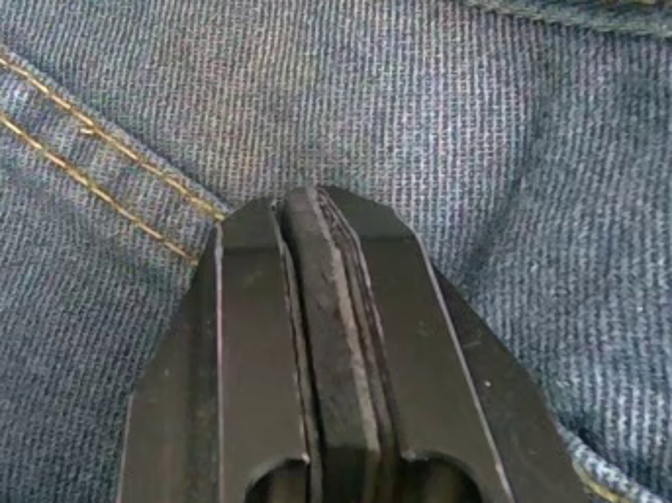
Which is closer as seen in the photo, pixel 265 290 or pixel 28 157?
pixel 265 290

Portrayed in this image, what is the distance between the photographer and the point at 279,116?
9.9 cm

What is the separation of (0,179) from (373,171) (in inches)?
1.92

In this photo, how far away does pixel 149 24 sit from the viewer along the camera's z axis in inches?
3.97

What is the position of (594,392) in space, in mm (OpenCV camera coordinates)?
(26, 14, 85)

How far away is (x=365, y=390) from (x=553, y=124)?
0.05 metres

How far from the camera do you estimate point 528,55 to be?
96mm

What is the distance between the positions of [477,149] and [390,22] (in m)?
0.02

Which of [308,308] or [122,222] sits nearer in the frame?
[308,308]

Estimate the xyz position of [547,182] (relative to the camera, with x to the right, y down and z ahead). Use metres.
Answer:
(0.025, -0.008, 0.093)

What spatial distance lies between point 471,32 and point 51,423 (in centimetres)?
7.1

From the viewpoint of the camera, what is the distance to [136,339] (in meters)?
0.10

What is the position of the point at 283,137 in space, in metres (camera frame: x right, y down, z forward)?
(-0.007, -0.015, 0.099)

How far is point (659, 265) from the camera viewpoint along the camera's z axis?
0.279 feet

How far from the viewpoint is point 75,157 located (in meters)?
0.10

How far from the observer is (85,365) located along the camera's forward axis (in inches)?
3.72

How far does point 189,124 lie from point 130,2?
20mm

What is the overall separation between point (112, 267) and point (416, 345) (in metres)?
0.05

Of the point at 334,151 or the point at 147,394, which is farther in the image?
the point at 334,151

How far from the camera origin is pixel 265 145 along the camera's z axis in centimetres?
9.9

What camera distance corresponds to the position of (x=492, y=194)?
9.7 cm
